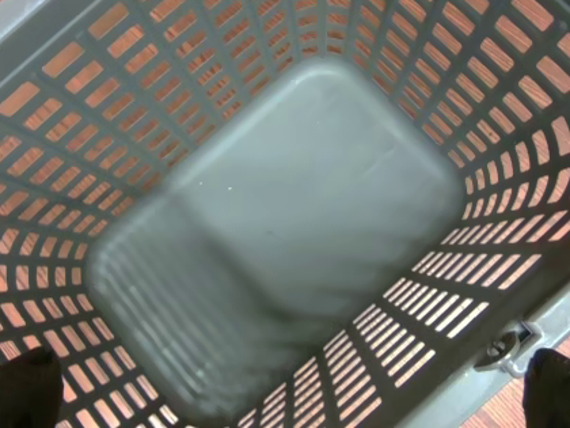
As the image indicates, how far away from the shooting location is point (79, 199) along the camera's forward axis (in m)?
0.359

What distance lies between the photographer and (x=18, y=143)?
0.276 meters

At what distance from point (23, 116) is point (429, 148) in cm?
34.6

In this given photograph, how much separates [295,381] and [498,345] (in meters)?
0.265

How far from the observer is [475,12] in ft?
0.825

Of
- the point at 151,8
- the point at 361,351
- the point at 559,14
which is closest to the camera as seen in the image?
the point at 559,14

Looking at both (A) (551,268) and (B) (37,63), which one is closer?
(A) (551,268)

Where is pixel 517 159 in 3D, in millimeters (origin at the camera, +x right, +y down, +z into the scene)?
(165, -38, 309)

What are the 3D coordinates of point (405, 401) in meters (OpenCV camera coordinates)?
(0.049, 0.076, 0.177)

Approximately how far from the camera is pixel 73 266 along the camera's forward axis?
423mm

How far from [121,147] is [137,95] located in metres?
0.056

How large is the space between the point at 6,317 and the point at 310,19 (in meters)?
0.338

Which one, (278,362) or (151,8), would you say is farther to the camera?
(278,362)

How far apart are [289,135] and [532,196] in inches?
9.45

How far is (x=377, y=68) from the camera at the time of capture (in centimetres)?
41.9

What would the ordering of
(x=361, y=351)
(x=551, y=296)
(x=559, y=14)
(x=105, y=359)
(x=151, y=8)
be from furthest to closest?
(x=105, y=359), (x=361, y=351), (x=151, y=8), (x=559, y=14), (x=551, y=296)

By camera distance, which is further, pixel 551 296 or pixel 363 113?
pixel 363 113

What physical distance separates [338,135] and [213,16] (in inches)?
7.51

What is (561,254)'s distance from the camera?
6.97 inches

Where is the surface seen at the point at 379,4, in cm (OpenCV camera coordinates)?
(7.1, -15.6, 32.9)

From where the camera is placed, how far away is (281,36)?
0.383 metres

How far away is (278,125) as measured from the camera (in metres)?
0.456

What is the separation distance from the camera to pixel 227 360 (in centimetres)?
43.2
